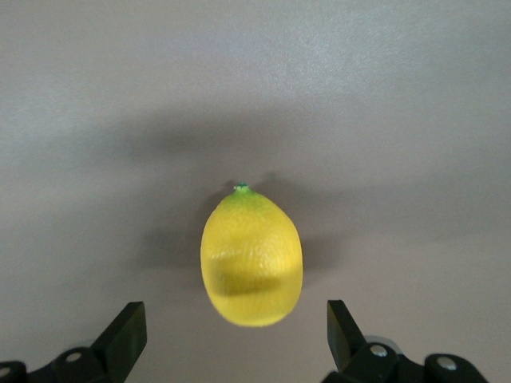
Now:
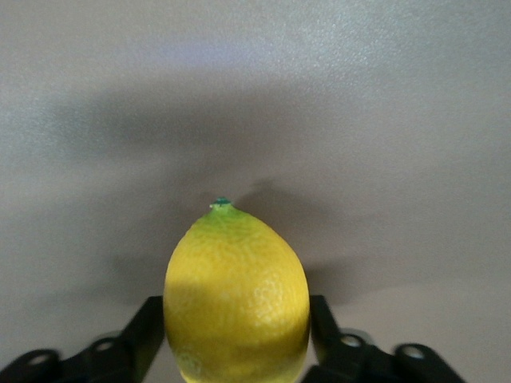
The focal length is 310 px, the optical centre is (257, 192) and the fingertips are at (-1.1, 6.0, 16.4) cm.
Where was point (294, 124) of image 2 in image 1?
[292, 132]
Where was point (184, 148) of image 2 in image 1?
[213, 150]
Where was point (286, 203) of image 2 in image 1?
[286, 189]
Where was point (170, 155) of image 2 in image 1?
[202, 155]
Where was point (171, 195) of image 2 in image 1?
[202, 183]
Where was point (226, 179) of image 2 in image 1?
[243, 171]
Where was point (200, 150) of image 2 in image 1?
[225, 151]
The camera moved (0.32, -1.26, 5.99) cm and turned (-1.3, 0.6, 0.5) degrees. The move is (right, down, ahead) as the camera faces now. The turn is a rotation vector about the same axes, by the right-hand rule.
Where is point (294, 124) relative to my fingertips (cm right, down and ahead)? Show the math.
Match in image 1: (292, 132)
Lens distortion: small
Without the rotation = (292, 132) rotated by (1.3, -0.6, -0.5) degrees = (288, 124)
Parallax in x = 288 - 294 = -6 px, too small to triangulate
Depth by eye ≈ 14.4 cm
Right of the camera = (x - centre x) × depth / focal length = (294 - 257) × 14.4 / 310 = 1.7 cm
Down from the camera = (y - centre y) × depth / focal length = (124 - 192) × 14.4 / 310 = -3.2 cm
From the fingertips = (right, down, depth) - fingertips = (1.7, -3.2, 14.4) - (-1.1, 6.0, 16.4) = (2.8, -9.2, -2.0) cm
Between the fingers? no
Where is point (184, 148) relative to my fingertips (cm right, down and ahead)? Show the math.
Match in image 1: (213, 150)
Lens distortion: small
Without the rotation = (213, 150) rotated by (1.3, -0.6, -0.5) degrees = (209, 143)
Parallax in x = 209 - 184 = 25 px
Pixels from centre = 209 - 257 = -48 px
Depth = (focal length × move right - pixels from centre × move ahead) / parallax = (310 × 0.32 - (-48) × 5.99) / 25 = (99.2 - (-287.52)) / 25 = 386.72 / 25 = 15.5 cm
Right of the camera = (x - centre x) × depth / focal length = (184 - 257) × 15.5 / 310 = -3.6 cm
Down from the camera = (y - centre y) × depth / focal length = (148 - 192) × 15.5 / 310 = -2.2 cm
From the fingertips = (right, down, depth) - fingertips = (-3.6, -2.2, 15.5) - (-1.1, 6.0, 16.4) = (-2.5, -8.2, -0.9) cm
Between the fingers? no
